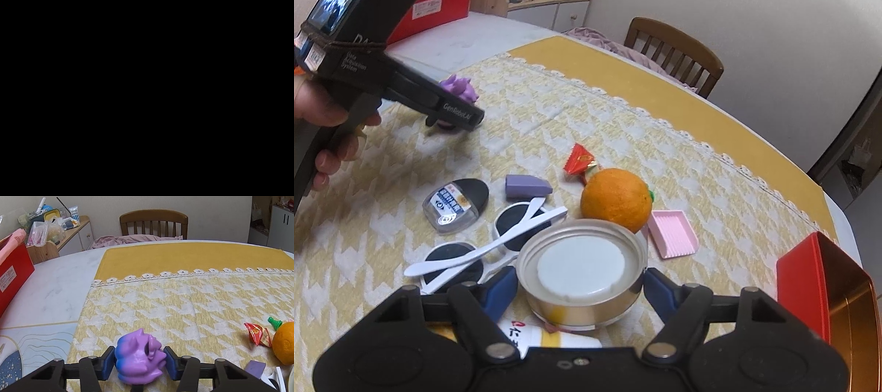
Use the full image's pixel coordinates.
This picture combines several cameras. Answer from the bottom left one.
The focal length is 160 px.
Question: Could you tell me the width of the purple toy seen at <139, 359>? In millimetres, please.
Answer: Approx. 41 mm

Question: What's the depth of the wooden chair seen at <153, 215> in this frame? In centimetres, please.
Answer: Approx. 86.3 cm

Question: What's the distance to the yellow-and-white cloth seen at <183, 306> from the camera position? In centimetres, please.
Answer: Approx. 22.9 cm

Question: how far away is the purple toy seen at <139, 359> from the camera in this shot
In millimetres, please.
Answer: Approx. 120 mm

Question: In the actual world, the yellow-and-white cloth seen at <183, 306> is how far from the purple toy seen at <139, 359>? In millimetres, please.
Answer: Approx. 134 mm

